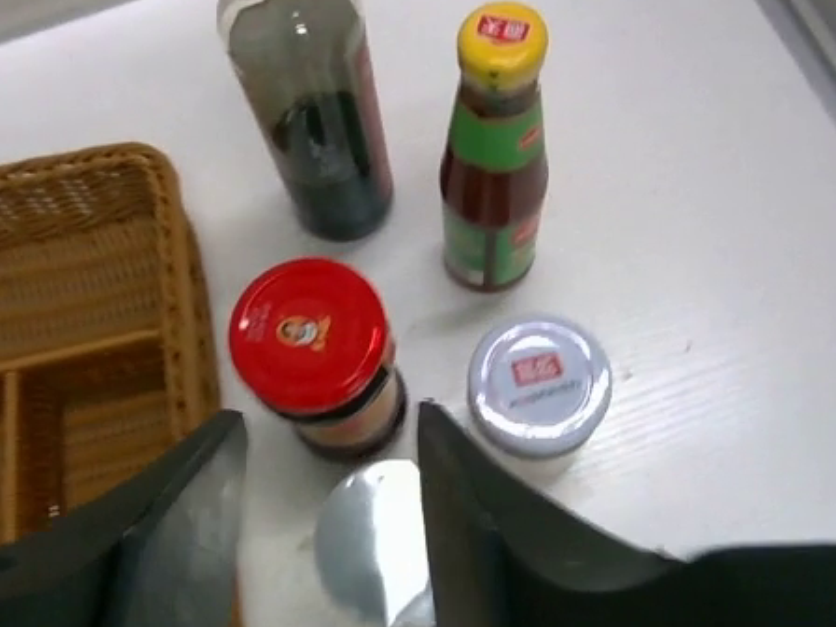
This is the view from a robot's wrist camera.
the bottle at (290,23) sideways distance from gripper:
Left: 0.8 in
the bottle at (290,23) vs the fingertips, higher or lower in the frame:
Higher
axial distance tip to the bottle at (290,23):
8.5 in
